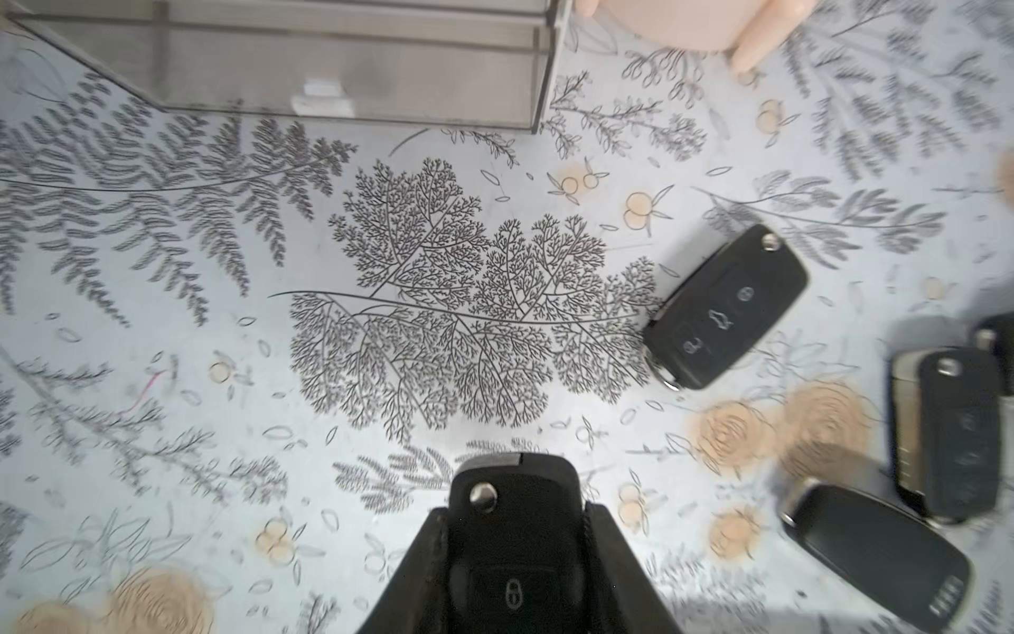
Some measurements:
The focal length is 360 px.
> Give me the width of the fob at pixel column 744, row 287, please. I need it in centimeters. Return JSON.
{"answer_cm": 3.3}
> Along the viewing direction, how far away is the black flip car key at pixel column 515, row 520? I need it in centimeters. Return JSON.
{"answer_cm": 7.9}
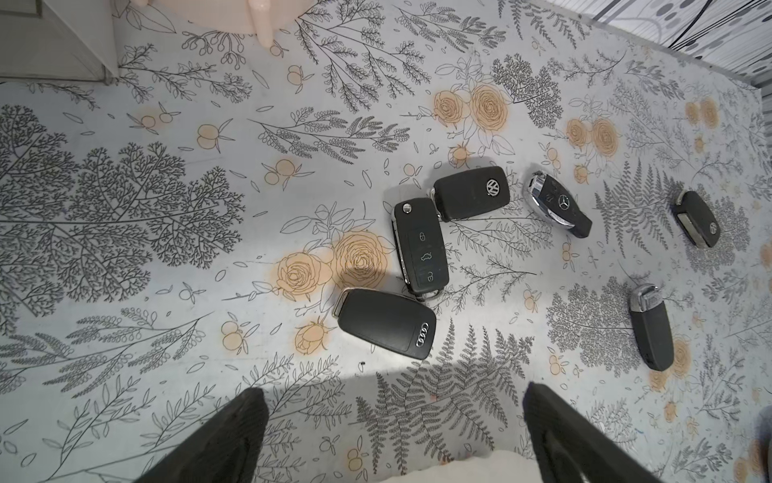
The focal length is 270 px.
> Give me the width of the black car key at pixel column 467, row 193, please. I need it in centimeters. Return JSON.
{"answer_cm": 3.2}
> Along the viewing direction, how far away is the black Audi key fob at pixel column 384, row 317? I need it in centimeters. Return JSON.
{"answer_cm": 17.7}
